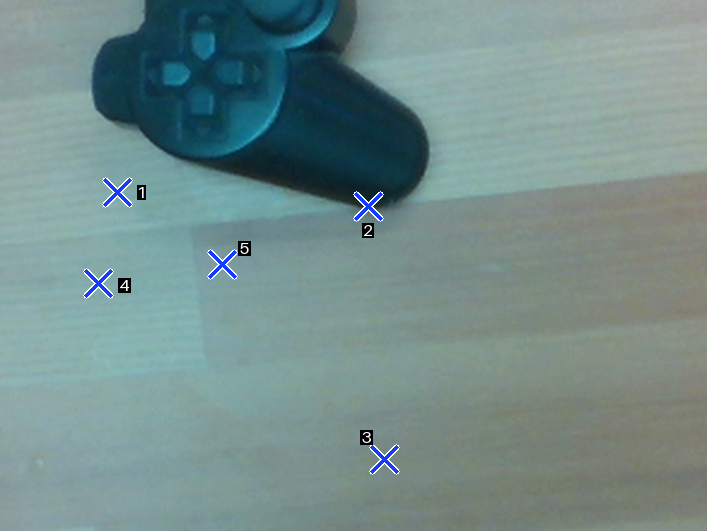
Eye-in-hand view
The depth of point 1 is 44 cm.
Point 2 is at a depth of 44 cm.
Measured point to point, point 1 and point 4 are 3 cm apart.
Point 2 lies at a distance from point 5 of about 5 cm.
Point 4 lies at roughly 44 cm from the camera.
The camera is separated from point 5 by 44 cm.
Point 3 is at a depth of 44 cm.
